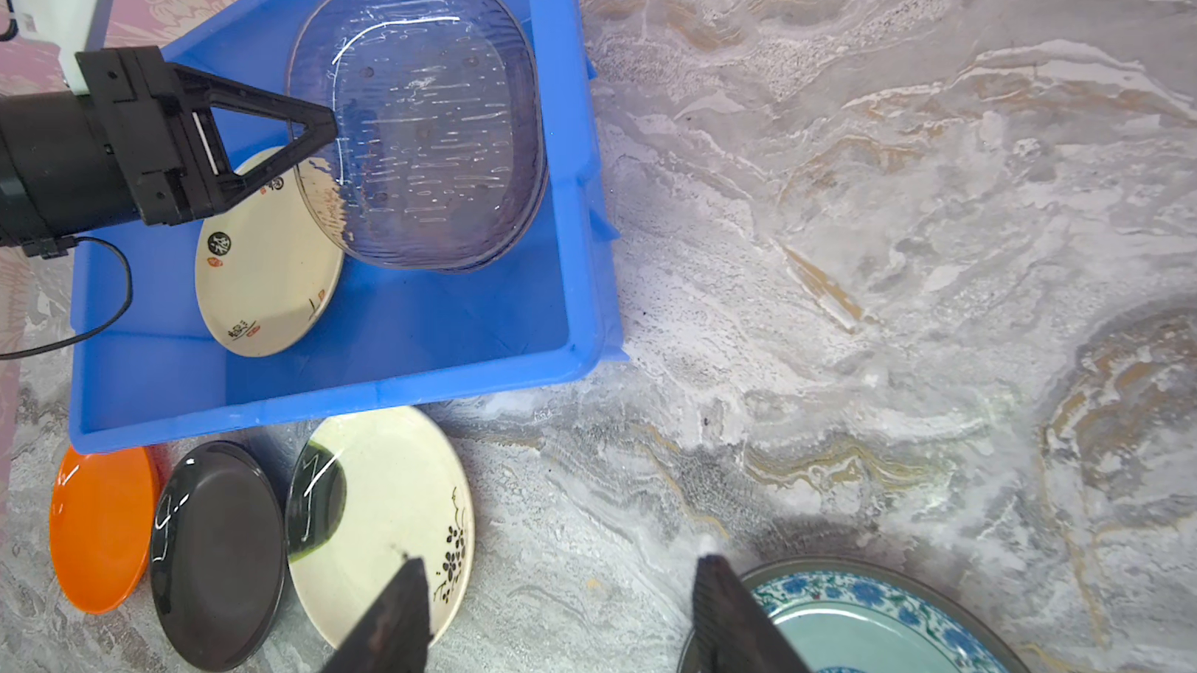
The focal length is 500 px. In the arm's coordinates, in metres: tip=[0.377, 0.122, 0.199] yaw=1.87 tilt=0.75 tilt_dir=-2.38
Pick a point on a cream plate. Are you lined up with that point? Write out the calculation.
Cream plate: pixel (384, 515)
Where the gripper would land, going straight down: (693, 473)
Offset right in the picture ≈ -0.203 m
Offset up in the picture ≈ -0.034 m
Picture right, in the arm's axes = (cos(yaw), sin(yaw)) = (cos(1.87), sin(1.87)) = (-0.295, 0.956)
Picture up, in the arm's axes = (-sin(yaw), cos(yaw)) = (-0.956, -0.295)
Move = offset right · picture right + offset up · picture up = -0.203 · (-0.295, 0.956) + (-0.034) · (-0.956, -0.295) = (0.092, -0.184) m
Target = tip + move = (0.377, 0.122) + (0.092, -0.184) = (0.469, -0.062) m
Distance to move = √(0.092² + (-0.184)²) = 0.206 m
Lined up (within 0.02 m)? 0.206 ≥ 0.02, so no
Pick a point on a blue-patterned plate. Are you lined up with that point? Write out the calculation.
Blue-patterned plate: pixel (880, 667)
Where the gripper would land, going straight down: (693, 473)
Offset right in the picture ≈ 0.078 m
Offset up in the picture ≈ -0.073 m
Picture right, in the arm's axes = (cos(yaw), sin(yaw)) = (cos(1.87), sin(1.87)) = (-0.295, 0.956)
Picture up, in the arm's axes = (-sin(yaw), cos(yaw)) = (-0.956, -0.295)
Move = offset right · picture right + offset up · picture up = 0.078 · (-0.295, 0.956) + (-0.073) · (-0.956, -0.295) = (0.047, 0.096) m
Target = tip + move = (0.377, 0.122) + (0.047, 0.096) = (0.424, 0.218) m
Distance to move = √(0.047² + 0.096²) = 0.107 m
Lined up (within 0.02 m)? 0.107 ≥ 0.02, so no
